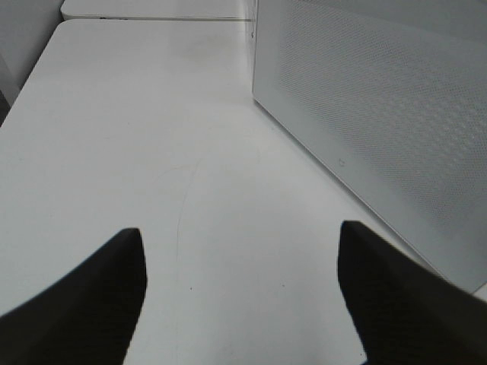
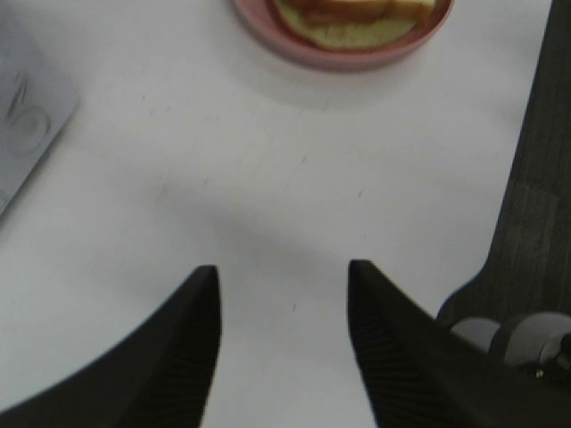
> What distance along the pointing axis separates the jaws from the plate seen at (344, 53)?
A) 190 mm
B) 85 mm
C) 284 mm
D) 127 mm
C)
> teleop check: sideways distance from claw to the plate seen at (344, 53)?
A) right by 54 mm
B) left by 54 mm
A)
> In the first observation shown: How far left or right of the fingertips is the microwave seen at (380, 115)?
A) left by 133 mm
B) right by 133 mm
B)
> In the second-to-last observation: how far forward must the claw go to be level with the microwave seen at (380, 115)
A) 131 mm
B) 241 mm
B)
